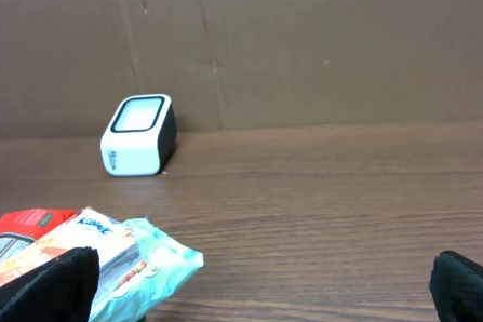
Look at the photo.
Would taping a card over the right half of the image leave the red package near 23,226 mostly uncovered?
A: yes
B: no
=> A
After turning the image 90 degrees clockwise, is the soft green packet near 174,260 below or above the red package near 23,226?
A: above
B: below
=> B
